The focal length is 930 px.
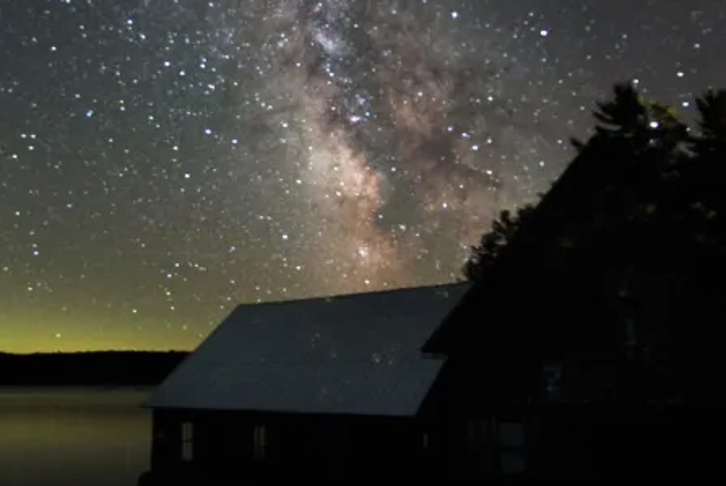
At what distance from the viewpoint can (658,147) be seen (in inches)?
1833

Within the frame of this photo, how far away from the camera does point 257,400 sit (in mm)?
30389

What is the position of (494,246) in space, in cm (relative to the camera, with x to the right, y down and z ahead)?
(924, 22, 6778)

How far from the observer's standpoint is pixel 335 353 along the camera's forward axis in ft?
101

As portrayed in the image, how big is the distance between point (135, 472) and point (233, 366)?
36.1m

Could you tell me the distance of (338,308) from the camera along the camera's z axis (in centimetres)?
3486

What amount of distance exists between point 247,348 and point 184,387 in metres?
2.73

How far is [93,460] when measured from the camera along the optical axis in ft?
247

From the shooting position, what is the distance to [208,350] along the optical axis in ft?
119

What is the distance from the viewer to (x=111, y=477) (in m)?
61.8

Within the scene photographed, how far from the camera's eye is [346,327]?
3244cm

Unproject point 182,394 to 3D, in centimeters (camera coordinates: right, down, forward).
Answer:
(-653, 549, 3348)

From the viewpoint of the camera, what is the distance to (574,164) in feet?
77.5

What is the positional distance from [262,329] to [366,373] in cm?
873

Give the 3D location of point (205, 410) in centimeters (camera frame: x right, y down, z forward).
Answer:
(-544, 578, 3199)
